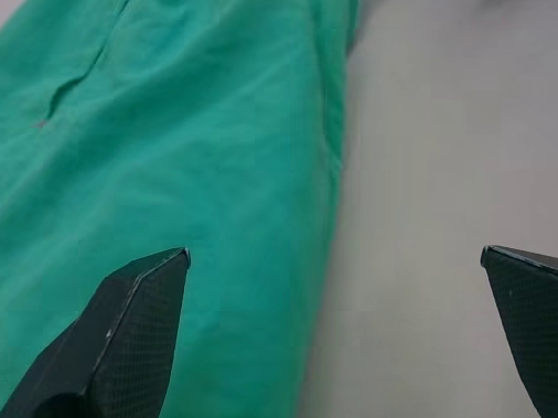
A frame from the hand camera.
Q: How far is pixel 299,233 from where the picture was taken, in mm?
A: 132
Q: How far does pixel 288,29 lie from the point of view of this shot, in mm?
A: 176
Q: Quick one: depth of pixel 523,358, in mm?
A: 83
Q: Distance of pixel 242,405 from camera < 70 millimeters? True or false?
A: False.
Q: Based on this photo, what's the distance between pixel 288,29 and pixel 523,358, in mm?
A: 145
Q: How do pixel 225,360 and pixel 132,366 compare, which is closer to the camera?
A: pixel 132,366
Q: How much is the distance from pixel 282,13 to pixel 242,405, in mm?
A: 147
